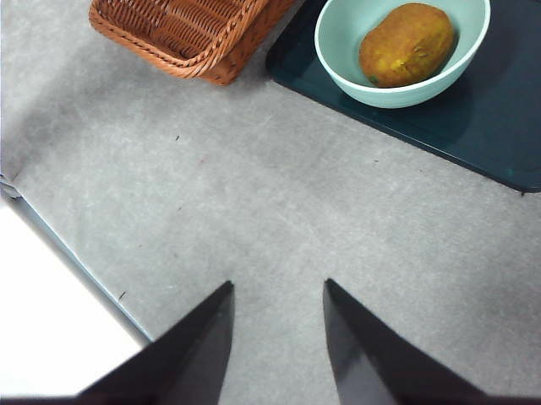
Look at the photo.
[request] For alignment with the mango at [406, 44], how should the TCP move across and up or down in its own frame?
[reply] 9.3 cm to the right and 7.8 cm up
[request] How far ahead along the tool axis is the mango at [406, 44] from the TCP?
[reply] 19.6 cm
